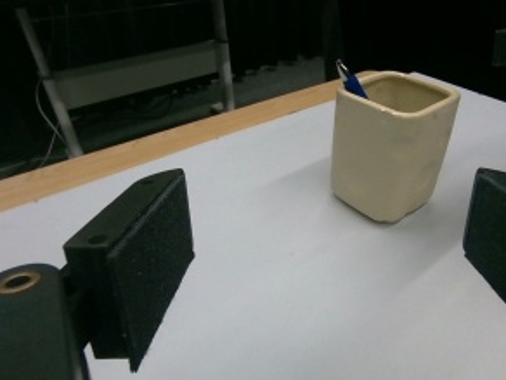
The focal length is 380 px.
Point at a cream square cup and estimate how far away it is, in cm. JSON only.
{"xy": [394, 125], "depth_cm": 27.8}
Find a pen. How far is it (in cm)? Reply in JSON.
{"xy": [352, 85], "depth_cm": 31.8}
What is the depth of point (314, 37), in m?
2.604
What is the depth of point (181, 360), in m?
0.237
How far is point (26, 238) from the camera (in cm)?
32.6
